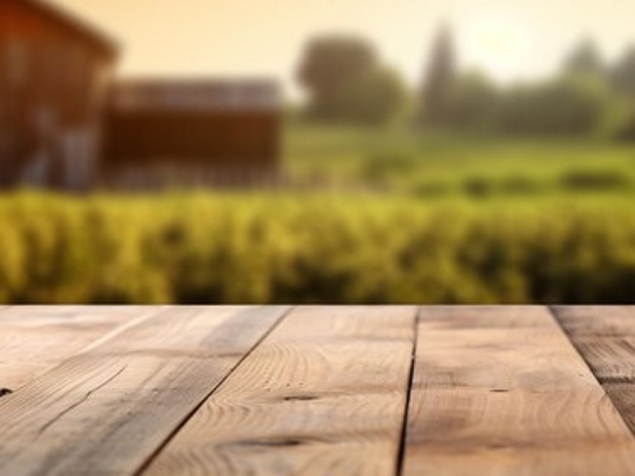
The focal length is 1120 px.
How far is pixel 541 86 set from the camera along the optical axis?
51.8 meters

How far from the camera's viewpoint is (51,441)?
106cm

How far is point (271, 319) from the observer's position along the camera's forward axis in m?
1.97

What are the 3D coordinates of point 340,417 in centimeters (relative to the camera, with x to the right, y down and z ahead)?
(2, 18, 115)

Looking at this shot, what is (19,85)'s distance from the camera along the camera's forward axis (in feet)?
79.0

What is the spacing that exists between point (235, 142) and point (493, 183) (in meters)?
7.70

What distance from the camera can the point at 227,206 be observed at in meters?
10.0

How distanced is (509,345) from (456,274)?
629cm

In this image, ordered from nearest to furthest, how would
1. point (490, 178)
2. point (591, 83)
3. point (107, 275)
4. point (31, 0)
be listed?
point (107, 275) < point (31, 0) < point (490, 178) < point (591, 83)

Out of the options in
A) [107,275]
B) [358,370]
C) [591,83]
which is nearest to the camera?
[358,370]

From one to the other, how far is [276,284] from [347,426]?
668cm

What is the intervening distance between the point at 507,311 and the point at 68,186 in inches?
906

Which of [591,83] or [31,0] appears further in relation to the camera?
[591,83]

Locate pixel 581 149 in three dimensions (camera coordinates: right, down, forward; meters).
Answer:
(10.25, -3.44, 43.21)

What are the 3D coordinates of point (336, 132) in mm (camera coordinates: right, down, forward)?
(965, -5241, 55451)

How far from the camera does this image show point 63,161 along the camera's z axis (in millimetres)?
24359

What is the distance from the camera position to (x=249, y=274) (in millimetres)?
7660

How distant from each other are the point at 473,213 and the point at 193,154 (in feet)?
57.8

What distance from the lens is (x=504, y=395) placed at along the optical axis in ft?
4.12

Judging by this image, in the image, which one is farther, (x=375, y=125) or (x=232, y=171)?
(x=375, y=125)

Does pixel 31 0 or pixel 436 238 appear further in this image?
pixel 31 0

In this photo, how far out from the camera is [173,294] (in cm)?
769

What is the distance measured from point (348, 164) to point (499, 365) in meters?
41.4
